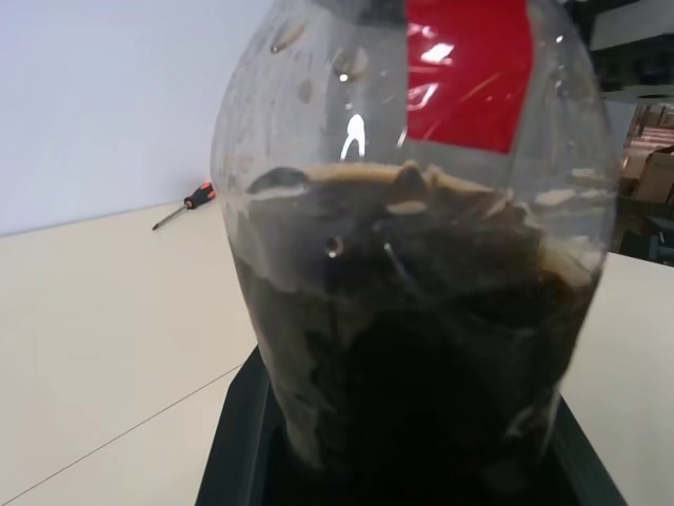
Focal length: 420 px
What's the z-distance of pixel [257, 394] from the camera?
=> 7 cm
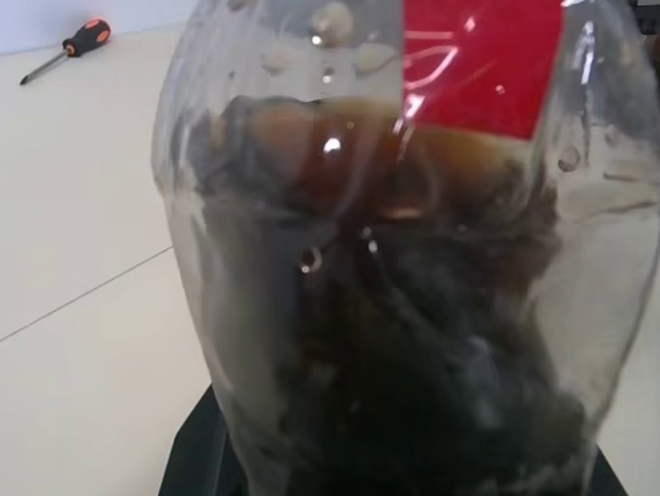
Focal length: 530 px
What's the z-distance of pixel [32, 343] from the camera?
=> 25 cm
